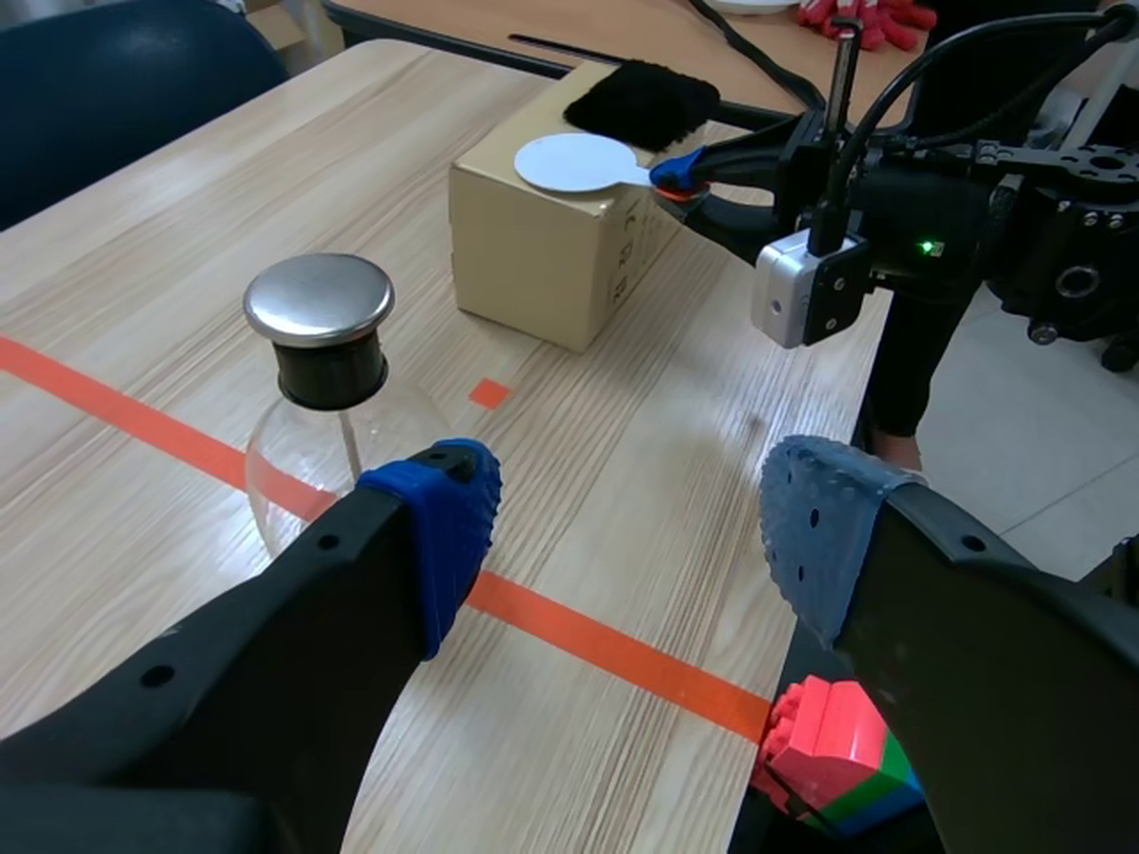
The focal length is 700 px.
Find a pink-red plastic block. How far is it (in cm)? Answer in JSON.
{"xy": [824, 742], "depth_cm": 26.5}
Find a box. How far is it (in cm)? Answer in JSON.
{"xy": [543, 262], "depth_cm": 41.4}
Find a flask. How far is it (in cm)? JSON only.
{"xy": [346, 418], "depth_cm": 26.4}
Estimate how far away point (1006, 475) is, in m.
1.408
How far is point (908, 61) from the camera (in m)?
0.795
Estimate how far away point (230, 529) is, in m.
0.351
